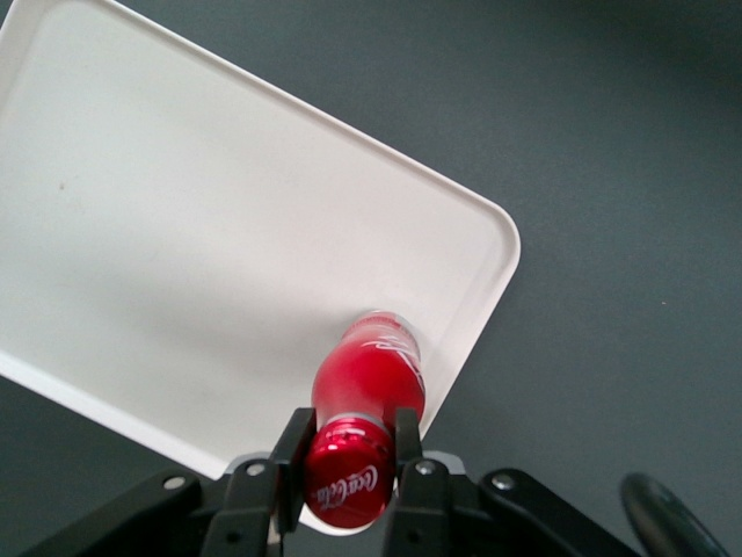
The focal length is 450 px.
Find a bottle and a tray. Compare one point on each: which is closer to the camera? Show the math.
Bottle: at (369, 377), depth ≈ 17.0 cm
Tray: at (199, 226), depth ≈ 30.7 cm
Comparison: 17.0 < 30.7
Closer to the camera: bottle
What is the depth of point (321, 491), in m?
0.126
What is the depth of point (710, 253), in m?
0.317
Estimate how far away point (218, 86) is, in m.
0.300
